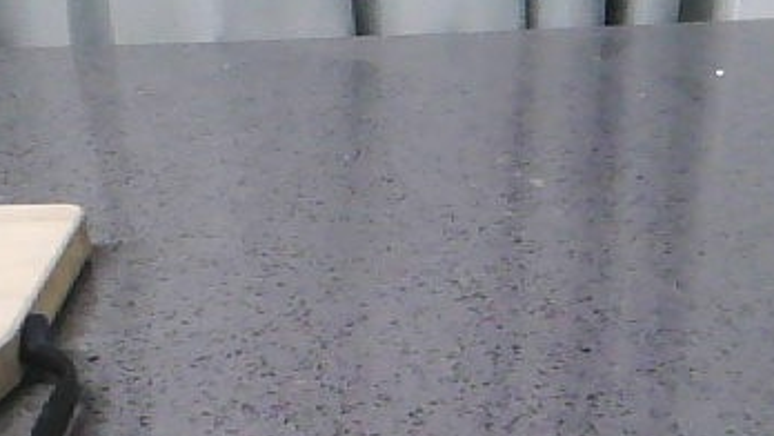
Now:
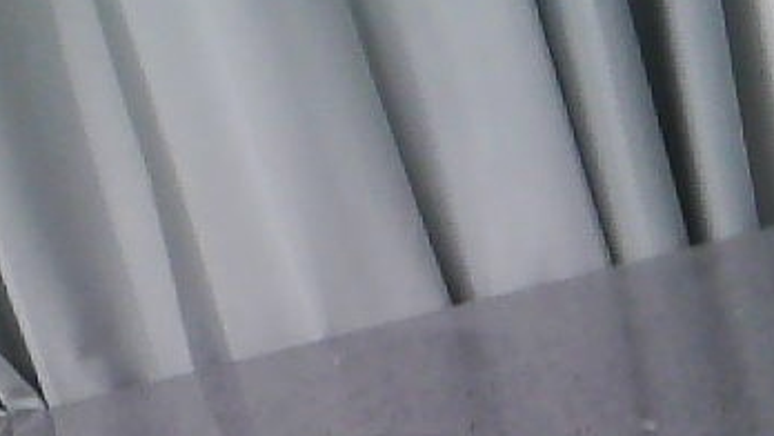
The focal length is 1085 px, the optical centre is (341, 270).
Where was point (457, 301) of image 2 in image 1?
[362, 32]
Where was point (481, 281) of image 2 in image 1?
[392, 18]
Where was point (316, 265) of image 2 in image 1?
out of view
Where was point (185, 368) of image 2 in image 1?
[62, 40]
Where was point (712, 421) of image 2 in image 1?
[598, 189]
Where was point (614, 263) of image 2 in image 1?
[529, 26]
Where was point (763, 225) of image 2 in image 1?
[682, 18]
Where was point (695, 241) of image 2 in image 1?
[611, 20]
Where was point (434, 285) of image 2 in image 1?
[343, 13]
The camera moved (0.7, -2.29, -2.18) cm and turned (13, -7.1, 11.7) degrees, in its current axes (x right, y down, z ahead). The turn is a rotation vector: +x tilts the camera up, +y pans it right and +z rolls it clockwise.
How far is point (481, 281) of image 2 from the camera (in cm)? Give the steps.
In image 1: (392, 18)
Lens distortion: small
Corrected for the turn = (392, 18) rotated by (-13, 7.1, -11.7) degrees = (498, 247)
Disparity in y = 247 − 281 = -34 px
Pixels from centre = 247 − 270 = -23 px
Depth = (focal length × move down − pixels from centre × move ahead) / disparity = (1085 × (-2.29) − (-23) × (-2.18)) / (-34) = (-2484.65 − 50.14) / (-34) = -2534.79 / (-34) = 74.6 cm
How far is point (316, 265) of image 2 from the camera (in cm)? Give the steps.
In image 1: out of view, so can't triangulate
Depth by eye ≈ 73.5 cm
